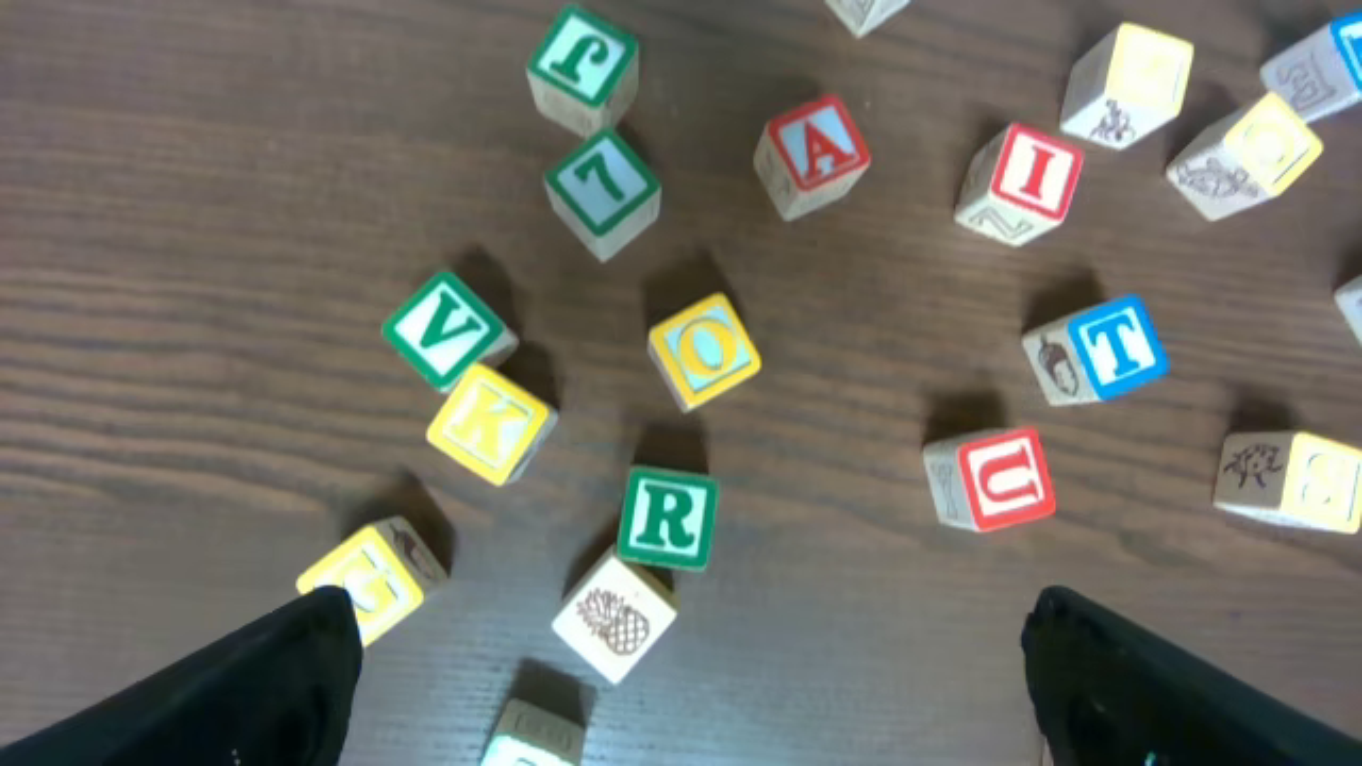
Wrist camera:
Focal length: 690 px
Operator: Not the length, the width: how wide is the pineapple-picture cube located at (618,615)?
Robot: 1.2 in
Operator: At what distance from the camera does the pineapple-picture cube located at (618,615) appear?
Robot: 8.7 in
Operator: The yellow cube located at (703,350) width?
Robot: 1.2 in
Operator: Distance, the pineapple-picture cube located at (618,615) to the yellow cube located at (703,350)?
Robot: 3.6 in
